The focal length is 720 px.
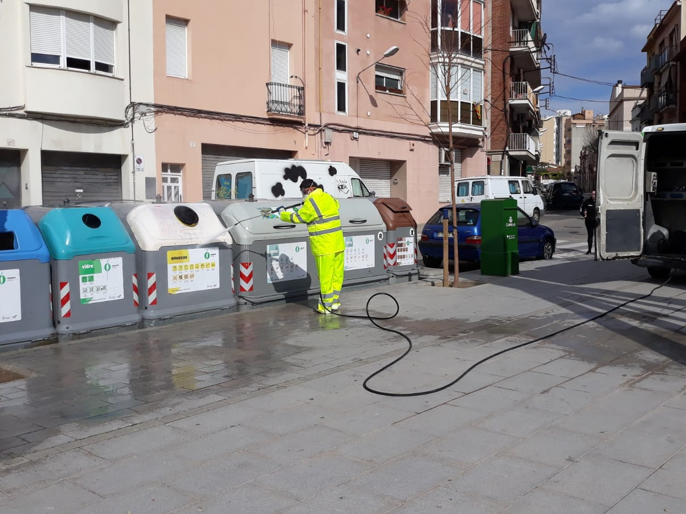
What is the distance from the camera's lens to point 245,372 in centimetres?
681

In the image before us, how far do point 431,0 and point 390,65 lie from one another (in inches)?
171

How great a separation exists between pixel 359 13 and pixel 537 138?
27653 millimetres

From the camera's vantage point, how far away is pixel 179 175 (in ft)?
63.7

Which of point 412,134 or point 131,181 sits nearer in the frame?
point 131,181

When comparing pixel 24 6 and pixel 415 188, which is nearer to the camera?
pixel 24 6

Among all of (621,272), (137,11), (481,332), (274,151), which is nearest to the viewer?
(481,332)

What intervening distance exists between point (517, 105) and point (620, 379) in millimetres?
35022

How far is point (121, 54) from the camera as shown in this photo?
17.6m

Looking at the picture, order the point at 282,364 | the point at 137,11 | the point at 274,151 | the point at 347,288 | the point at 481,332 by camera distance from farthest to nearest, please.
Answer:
the point at 274,151 → the point at 137,11 → the point at 347,288 → the point at 481,332 → the point at 282,364

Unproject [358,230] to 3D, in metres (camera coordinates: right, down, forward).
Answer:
(0.26, -0.43, 11.69)

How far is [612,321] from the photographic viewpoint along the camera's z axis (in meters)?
8.99

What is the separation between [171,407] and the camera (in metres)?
5.77

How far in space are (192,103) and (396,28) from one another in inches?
418

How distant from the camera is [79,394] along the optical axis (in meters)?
6.19

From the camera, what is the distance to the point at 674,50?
49553 mm

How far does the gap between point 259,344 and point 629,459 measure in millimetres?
4499

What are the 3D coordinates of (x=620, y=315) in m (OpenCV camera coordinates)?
(3.65, 0.77, 9.36)

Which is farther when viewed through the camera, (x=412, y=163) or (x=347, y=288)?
(x=412, y=163)

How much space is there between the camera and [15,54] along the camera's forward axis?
1589 cm

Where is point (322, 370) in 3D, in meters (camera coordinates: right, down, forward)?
(-0.20, 1.07, 6.82)

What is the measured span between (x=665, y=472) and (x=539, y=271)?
10.5 meters

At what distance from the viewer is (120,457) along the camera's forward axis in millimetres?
4696
